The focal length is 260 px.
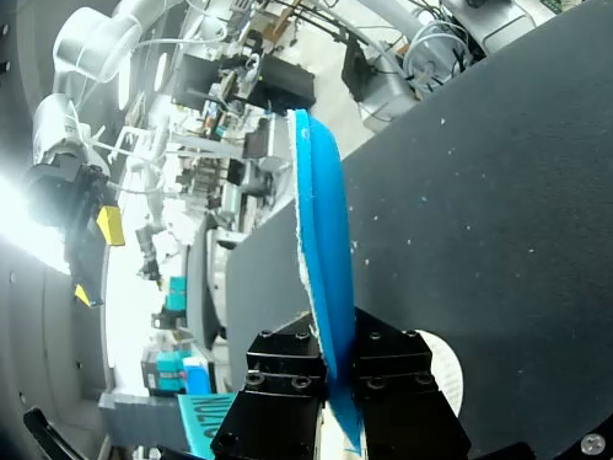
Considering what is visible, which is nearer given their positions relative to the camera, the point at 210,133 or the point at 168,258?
the point at 210,133

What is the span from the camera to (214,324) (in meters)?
1.171

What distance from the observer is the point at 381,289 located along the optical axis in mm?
211

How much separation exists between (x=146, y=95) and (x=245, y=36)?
2.650 meters

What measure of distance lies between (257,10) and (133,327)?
6133 millimetres

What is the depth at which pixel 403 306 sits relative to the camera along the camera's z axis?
18.7cm

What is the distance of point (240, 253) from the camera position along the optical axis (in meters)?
0.610

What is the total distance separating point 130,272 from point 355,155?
215.84 inches

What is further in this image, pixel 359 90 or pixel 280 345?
pixel 359 90

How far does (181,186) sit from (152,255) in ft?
8.382

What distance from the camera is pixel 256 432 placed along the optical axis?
0.173 ft

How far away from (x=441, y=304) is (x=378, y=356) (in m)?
0.110

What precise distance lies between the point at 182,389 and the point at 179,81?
2.374m

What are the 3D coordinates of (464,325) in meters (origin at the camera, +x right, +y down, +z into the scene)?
(0.102, 0.065, 0.139)

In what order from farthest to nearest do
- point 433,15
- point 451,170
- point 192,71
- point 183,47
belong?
point 183,47 → point 192,71 → point 433,15 → point 451,170

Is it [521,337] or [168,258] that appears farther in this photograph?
[168,258]

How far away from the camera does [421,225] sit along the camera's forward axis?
0.601 feet

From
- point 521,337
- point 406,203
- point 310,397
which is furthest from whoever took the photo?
point 406,203

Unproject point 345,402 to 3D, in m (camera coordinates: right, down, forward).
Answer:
(0.013, 0.066, 0.082)

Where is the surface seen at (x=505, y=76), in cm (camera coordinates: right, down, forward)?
(14.0, -11.1, 12.1)

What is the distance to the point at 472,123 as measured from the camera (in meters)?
0.149

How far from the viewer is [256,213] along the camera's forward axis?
2.629 m

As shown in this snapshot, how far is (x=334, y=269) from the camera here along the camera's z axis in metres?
0.078
